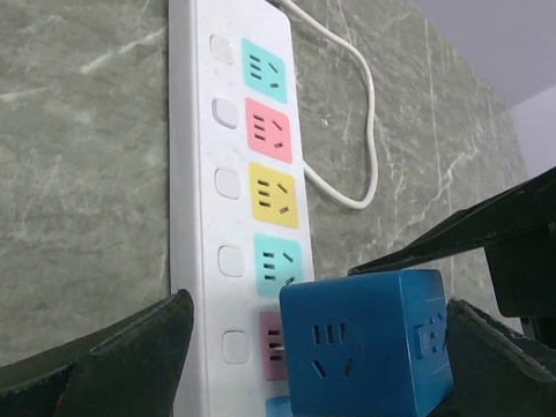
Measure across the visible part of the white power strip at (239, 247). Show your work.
True size: about 7.8 cm
Edge pixels: (170, 249), (310, 245)
Size in the image = sqrt((310 - 170)^2 + (249 - 245)^2) = 140 px
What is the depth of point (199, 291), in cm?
20.7
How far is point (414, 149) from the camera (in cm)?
50.1
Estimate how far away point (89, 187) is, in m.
0.212
